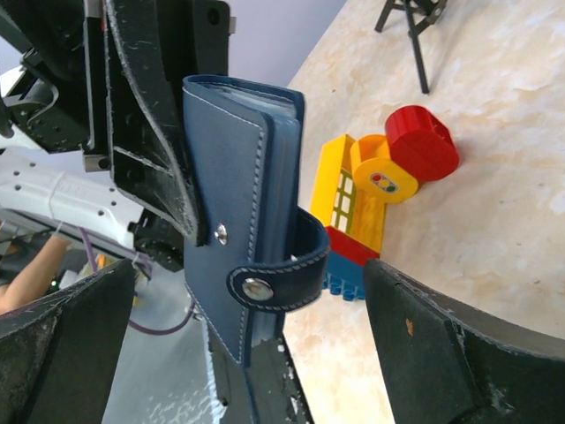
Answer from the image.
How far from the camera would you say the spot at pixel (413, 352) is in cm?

10.4

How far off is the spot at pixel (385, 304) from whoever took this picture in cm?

12.6

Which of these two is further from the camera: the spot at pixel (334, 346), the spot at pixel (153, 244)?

spot at pixel (153, 244)

